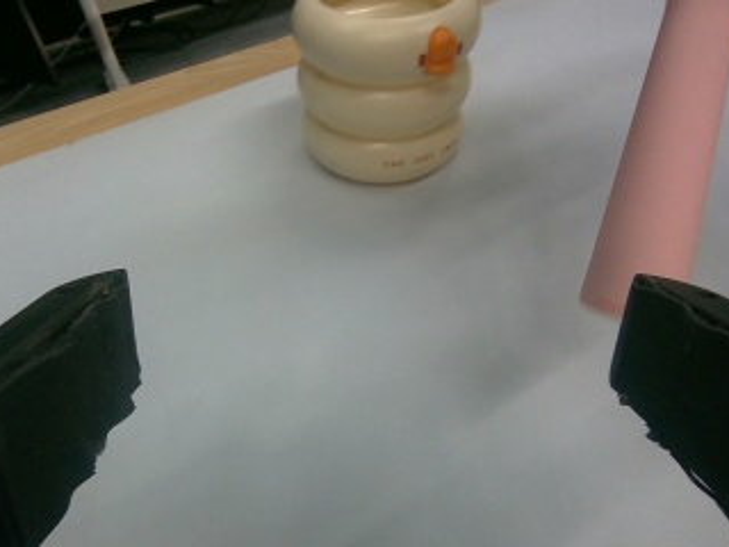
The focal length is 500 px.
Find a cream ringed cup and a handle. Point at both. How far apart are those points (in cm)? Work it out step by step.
Cream ringed cup: pixel (381, 85), depth ≈ 25.6 cm
Handle: pixel (668, 149), depth ≈ 16.8 cm
Difference in the image plane ≈ 10.4 cm
Depth difference = 25.6 − 16.8 = 8.8 cm
Total distance = √(difference in the image plane² + depth difference²) = √(10.4² + 8.8²) = 13.6 cm
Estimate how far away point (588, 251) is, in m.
0.262
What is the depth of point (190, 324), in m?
0.244
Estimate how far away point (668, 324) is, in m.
0.078
